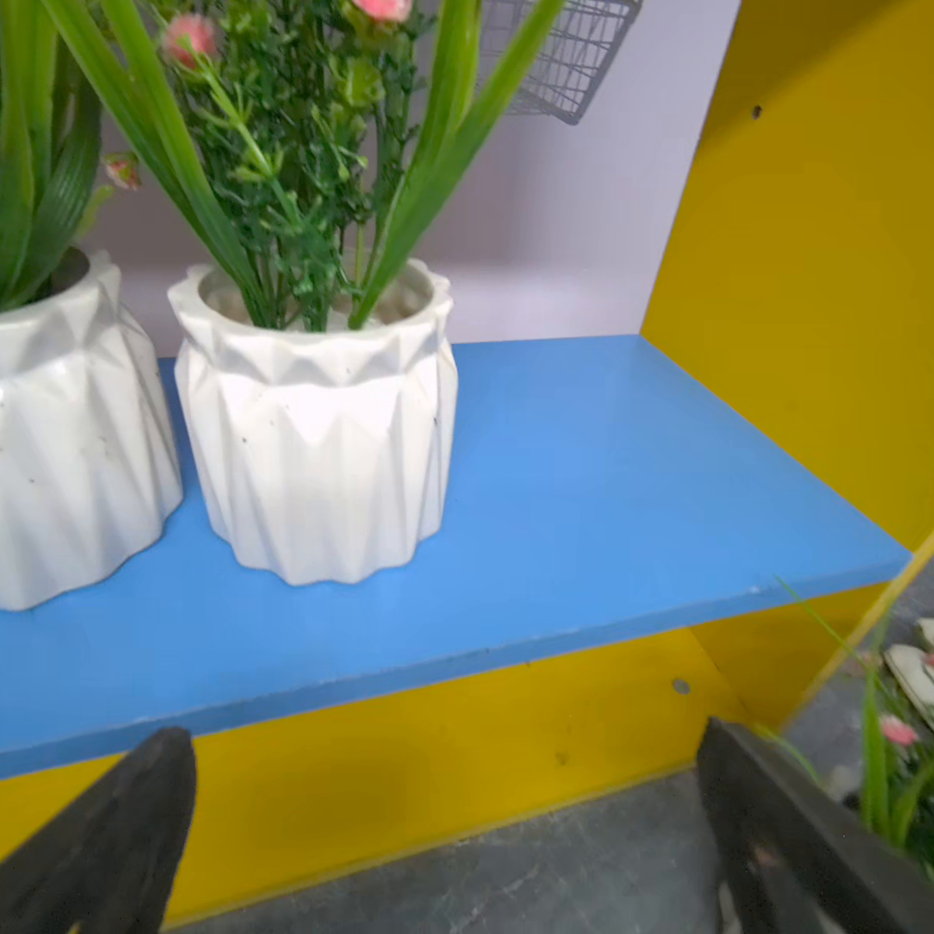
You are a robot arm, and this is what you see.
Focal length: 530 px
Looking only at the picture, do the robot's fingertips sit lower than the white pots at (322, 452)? Yes
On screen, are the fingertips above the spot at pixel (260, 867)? Yes
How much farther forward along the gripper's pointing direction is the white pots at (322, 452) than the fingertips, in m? Around 0.070 m
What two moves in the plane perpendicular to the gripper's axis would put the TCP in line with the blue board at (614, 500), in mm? Right 76 mm / down 27 mm
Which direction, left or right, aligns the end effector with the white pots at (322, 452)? Left
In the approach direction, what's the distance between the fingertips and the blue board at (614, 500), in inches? Around 5.1 in
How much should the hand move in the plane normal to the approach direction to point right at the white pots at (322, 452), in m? Left 0.032 m / up 0.023 m
